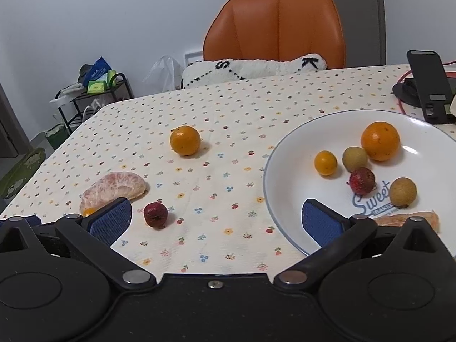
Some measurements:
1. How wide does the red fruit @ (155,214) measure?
To grasp the red fruit @ (155,214), the gripper must open about 1.0 inches.
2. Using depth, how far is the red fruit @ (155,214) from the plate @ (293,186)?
The red fruit @ (155,214) and the plate @ (293,186) are 5.3 inches apart.
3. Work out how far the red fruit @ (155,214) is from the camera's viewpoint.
The depth of the red fruit @ (155,214) is 9.7 inches.
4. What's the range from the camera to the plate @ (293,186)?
Looking through the camera, the plate @ (293,186) is about 9.3 inches away.
